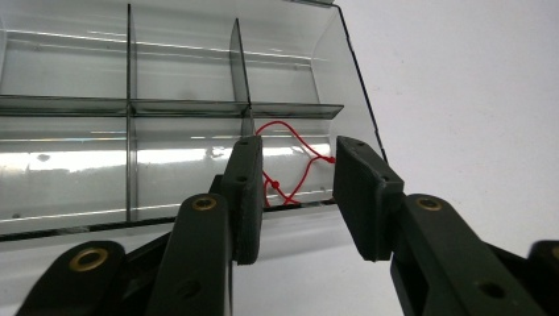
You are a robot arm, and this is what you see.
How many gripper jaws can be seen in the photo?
Two gripper jaws can be seen.
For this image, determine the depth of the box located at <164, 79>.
17.4 centimetres
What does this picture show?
A black two-jawed gripper is positioned over a clear divided container on a white surface, with a thin red string or wire in one of the compartments.
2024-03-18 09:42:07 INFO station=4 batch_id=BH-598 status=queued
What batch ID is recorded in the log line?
The batch ID in the log line is BH-598.
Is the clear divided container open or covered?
The container is open, with no lid over its compartments.
